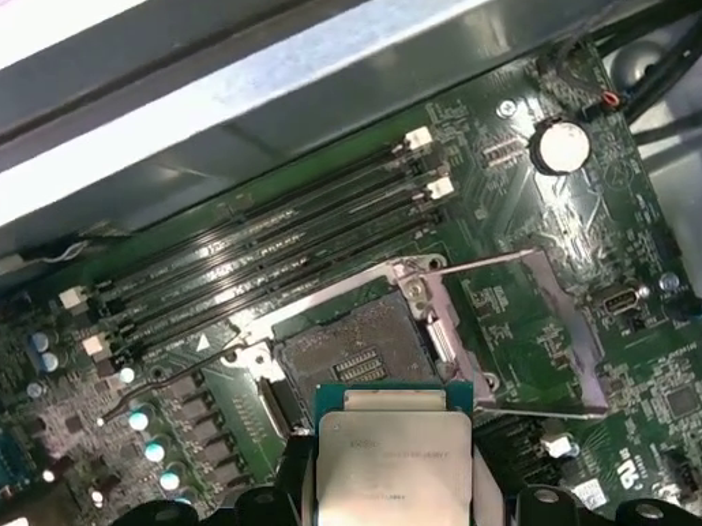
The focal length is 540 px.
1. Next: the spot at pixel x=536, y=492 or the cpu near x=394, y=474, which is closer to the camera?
spot at pixel x=536, y=492
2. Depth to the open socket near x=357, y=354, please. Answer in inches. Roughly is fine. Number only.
9
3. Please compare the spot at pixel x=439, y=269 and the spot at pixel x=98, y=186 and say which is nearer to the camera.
spot at pixel x=98, y=186
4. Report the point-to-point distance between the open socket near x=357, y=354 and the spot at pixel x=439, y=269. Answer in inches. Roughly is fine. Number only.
2
